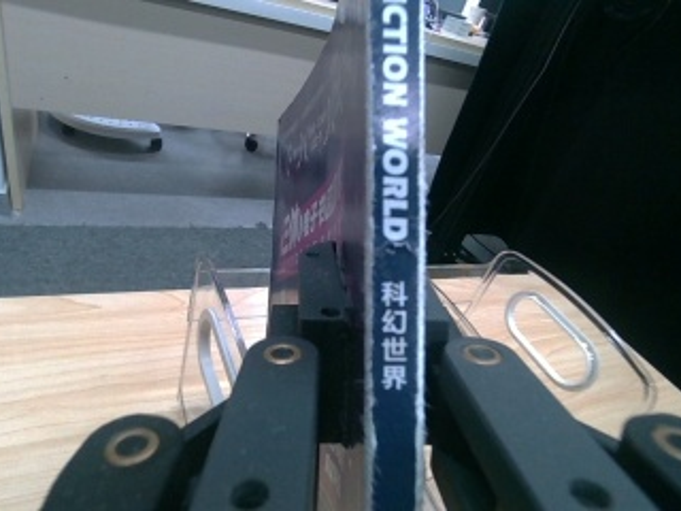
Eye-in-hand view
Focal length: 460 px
<question>From the spot at pixel (181,50), how far is the spot at pixel (103,26), in inches? Use a full sentence.</question>
<answer>A straight line from the spot at pixel (181,50) to the spot at pixel (103,26) would be 8.1 in long.</answer>
<question>How far is the spot at pixel (603,56) away from the spot at pixel (652,277), in inches? Use a full sentence.</question>
<answer>The distance of the spot at pixel (603,56) from the spot at pixel (652,277) is about 25.2 in.</answer>
<question>Which is farther out, the spot at pixel (603,56) or the spot at pixel (103,26)? Use a full sentence.</question>
<answer>Between the spot at pixel (603,56) and the spot at pixel (103,26), the greater distance from the camera belongs to the spot at pixel (603,56).</answer>
<question>The spot at pixel (181,50) is how far from the camera, in inches? Use a full sentence.</question>
<answer>The distance from the camera to the spot at pixel (181,50) comes out to 49.6 in.</answer>
<question>What's the distance to the spot at pixel (637,292) from the camera position, in inches? Tell me briefly.</question>
<answer>The depth of the spot at pixel (637,292) is 47.8 in.</answer>
<question>Distance to the spot at pixel (652,277) exceeds distance to the spot at pixel (373,192) by how much, in inches? Use a full sentence.</question>
<answer>Along the optical axis, the spot at pixel (652,277) is offset behind the spot at pixel (373,192) by 44.0 in.</answer>
<question>is the spot at pixel (316,348) closer than 2 in to the camera</question>
<answer>no</answer>
